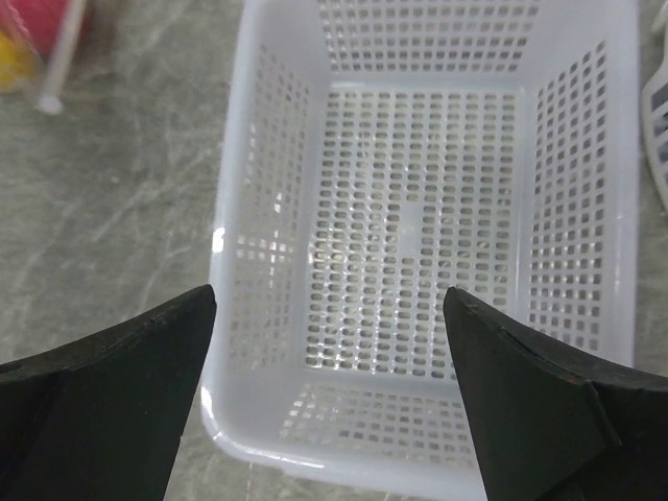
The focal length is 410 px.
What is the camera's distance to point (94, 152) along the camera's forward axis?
0.428 meters

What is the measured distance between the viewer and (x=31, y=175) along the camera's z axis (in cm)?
43.7

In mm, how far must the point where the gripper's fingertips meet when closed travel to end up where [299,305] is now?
235

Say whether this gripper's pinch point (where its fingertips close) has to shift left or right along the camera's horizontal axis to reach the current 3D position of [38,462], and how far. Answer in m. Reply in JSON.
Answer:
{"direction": "left", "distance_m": 0.045}

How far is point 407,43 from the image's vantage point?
13.46 inches

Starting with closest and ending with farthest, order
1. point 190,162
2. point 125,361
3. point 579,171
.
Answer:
point 125,361 → point 579,171 → point 190,162

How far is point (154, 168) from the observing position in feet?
1.363

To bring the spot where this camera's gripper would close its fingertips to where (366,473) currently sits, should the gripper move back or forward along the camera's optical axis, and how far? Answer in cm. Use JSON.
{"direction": "forward", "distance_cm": 10.5}

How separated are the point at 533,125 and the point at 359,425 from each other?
11.15 inches

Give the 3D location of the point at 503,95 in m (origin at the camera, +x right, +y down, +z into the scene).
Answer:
(0.144, -0.136, 0.364)

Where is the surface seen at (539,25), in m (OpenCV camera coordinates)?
(0.149, -0.168, 0.306)

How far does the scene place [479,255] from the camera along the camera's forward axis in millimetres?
356

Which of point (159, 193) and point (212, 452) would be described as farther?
point (159, 193)

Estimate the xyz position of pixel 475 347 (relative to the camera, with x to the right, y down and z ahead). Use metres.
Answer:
(0.038, 0.028, 0.116)

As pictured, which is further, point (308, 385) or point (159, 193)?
point (159, 193)

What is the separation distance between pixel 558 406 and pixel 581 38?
12.14 inches

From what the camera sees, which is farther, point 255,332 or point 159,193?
point 159,193

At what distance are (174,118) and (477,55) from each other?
0.973 feet

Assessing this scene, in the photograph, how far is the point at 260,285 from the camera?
31.9cm

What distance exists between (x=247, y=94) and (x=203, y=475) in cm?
33.8

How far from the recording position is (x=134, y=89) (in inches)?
16.84

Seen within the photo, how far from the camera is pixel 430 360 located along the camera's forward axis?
35.2 centimetres

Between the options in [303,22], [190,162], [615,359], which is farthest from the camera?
[190,162]

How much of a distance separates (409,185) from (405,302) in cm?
10.5

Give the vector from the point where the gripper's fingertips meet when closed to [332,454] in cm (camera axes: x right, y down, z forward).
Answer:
(-0.1, 11.4, 11.3)

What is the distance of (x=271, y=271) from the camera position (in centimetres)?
33.3

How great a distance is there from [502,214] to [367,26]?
19.5 cm
